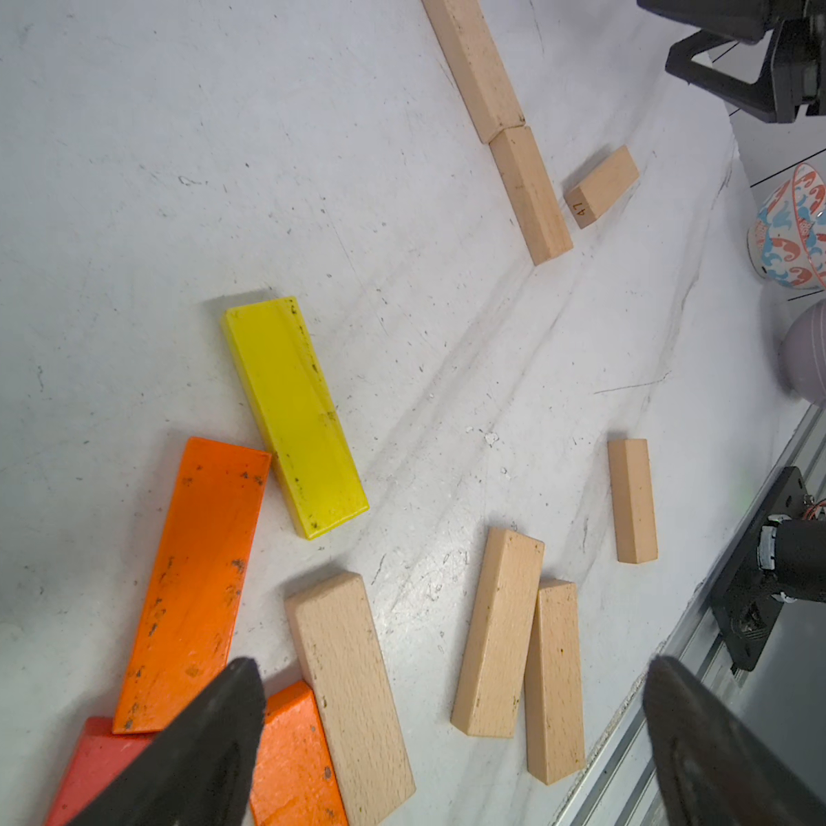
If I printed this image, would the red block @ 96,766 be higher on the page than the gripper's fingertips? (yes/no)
No.

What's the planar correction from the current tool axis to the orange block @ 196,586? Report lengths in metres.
It's 0.084 metres to the left and 0.032 metres down.

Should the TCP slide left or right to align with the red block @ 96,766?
For the red block @ 96,766, it's left.

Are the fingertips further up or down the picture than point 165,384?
The fingertips are further down in the picture.

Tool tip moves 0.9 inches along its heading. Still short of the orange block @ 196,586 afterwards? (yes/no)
Yes

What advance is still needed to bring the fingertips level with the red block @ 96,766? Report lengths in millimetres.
The red block @ 96,766 is 17 millimetres ahead.

